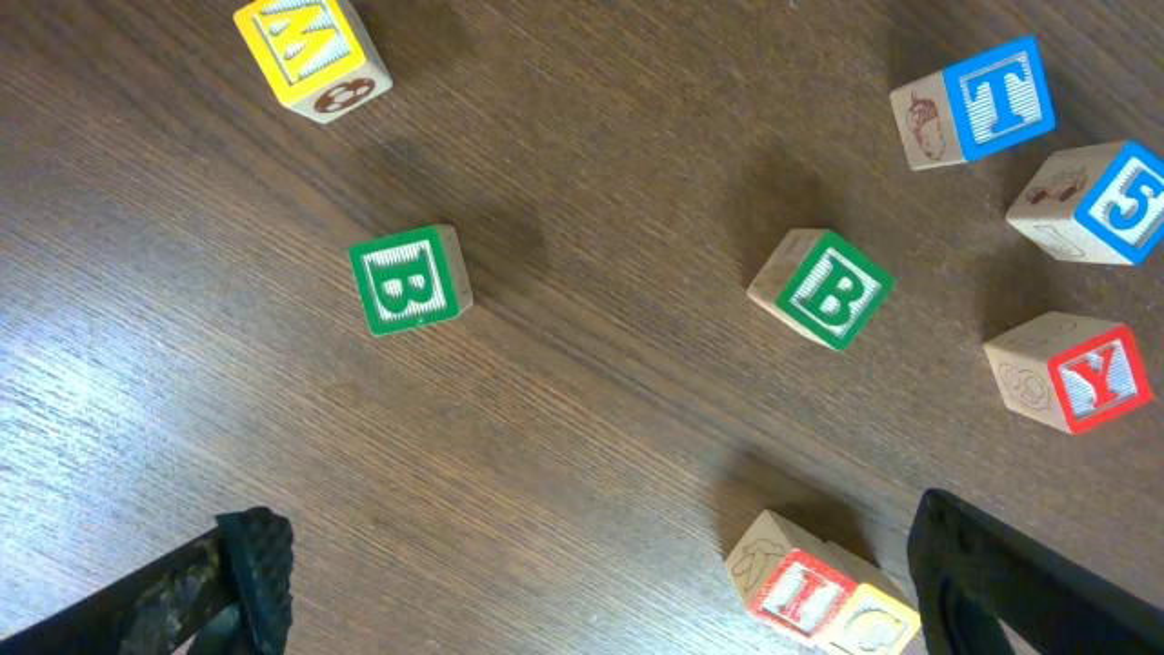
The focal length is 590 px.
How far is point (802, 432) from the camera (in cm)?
23.3
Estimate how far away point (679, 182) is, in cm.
21.5
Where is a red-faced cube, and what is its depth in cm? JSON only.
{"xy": [793, 588], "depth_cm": 21.1}
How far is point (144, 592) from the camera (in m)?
0.07
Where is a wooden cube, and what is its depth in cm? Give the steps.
Pixel: (1064, 361)
Opposite edges: (1046, 313), (1092, 426)
Apparent size = √((1092 − 1046)² + (426 − 313)²) = 122 px
True size ≈ 4.4 cm
Distance = focal length × true size ÷ apparent size = 590 × 4.4 ÷ 122 = 21.3 cm
